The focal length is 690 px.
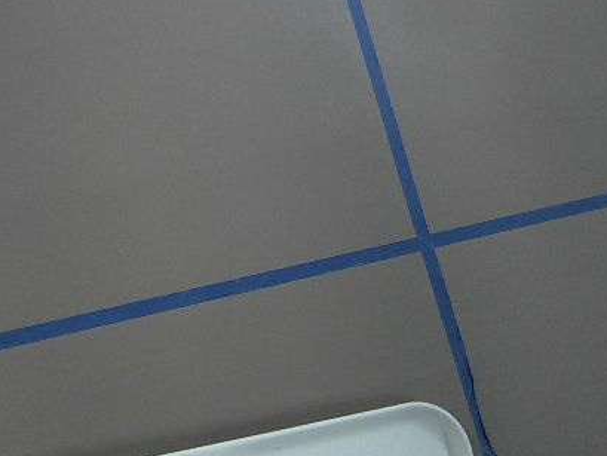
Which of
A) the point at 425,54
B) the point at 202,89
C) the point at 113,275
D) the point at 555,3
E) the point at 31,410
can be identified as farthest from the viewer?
the point at 555,3

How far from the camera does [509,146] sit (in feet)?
1.668

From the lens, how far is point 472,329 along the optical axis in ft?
1.548

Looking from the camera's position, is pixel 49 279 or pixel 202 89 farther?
pixel 202 89

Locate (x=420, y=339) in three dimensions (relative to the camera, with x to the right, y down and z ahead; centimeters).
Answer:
(7.6, 7.3, 46.2)

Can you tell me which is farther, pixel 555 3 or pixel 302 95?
pixel 555 3

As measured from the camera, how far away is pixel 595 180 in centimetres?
51.9

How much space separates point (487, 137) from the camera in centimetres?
50.6

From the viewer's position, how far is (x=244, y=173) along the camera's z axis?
45.7 centimetres

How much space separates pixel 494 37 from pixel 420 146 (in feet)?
0.364

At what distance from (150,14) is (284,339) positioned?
0.782ft

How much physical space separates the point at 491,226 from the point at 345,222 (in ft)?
0.349

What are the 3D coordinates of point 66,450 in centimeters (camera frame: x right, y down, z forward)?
(-13.7, 12.9, 39.7)

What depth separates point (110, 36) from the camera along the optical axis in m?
0.456

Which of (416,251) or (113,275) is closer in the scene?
(113,275)

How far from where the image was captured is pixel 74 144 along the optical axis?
17.12 inches

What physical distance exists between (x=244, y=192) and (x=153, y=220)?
6.2cm

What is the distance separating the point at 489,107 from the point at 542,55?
66 millimetres

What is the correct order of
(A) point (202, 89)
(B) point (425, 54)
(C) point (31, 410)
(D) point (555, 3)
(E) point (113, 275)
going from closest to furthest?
(C) point (31, 410), (E) point (113, 275), (A) point (202, 89), (B) point (425, 54), (D) point (555, 3)

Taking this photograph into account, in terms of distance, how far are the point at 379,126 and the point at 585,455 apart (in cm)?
25.7

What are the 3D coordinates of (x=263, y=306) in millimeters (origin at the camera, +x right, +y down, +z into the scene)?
(-26, 50, 442)

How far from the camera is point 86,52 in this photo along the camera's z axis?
0.450 meters

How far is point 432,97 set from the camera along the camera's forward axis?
503 mm
